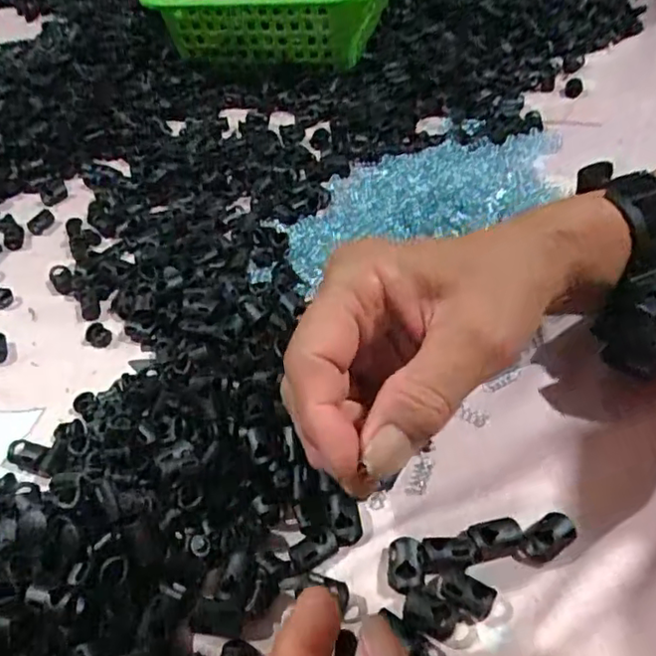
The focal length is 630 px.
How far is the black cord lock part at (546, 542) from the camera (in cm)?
25.0
